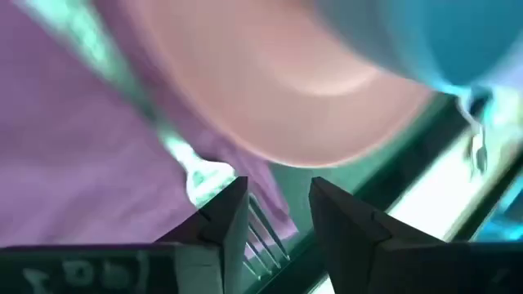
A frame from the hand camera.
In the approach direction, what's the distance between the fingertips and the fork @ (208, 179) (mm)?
28 mm

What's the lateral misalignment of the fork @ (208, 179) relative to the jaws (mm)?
37 mm left

